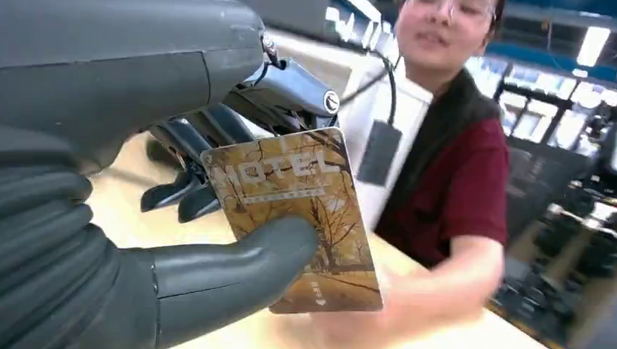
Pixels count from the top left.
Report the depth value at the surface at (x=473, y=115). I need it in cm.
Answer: Somewhere near 54.8 cm.
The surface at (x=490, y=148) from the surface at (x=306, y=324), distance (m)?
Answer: Straight line: 0.425 m.
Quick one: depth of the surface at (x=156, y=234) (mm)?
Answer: 340 mm, roughly.
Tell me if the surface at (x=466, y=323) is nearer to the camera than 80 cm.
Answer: yes
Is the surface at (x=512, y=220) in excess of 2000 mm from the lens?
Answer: no
